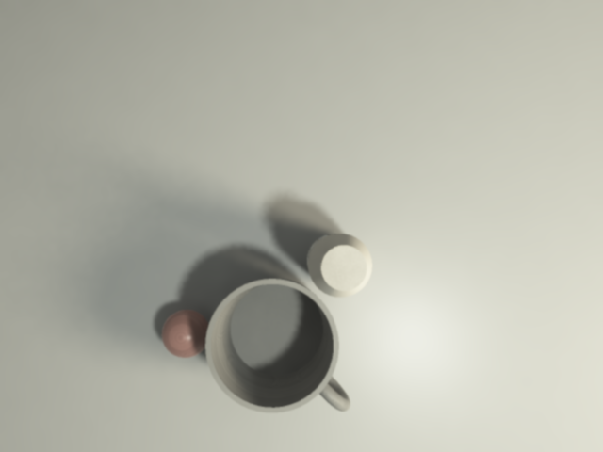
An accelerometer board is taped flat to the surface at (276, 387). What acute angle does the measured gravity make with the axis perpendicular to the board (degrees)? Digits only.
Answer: 86
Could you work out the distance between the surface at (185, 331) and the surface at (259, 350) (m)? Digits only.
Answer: 0.07
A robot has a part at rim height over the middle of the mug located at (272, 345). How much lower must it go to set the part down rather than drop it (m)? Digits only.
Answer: 0.07
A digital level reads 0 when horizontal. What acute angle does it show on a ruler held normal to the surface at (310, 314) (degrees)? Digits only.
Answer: 90
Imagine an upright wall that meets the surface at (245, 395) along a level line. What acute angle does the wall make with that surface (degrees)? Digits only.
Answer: 4
